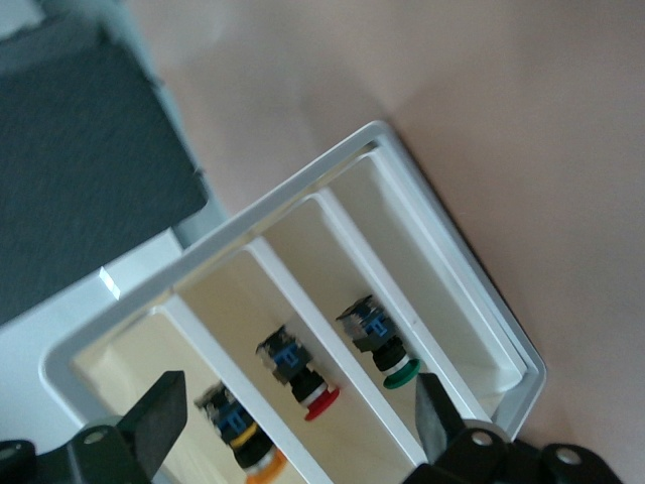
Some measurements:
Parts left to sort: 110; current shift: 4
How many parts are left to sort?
There are 110 parts left to sort.
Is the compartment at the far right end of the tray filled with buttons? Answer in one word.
No
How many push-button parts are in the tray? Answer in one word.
Three
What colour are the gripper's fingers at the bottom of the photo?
The gripper's fingers are black.
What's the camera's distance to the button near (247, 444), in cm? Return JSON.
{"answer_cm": 27.8}
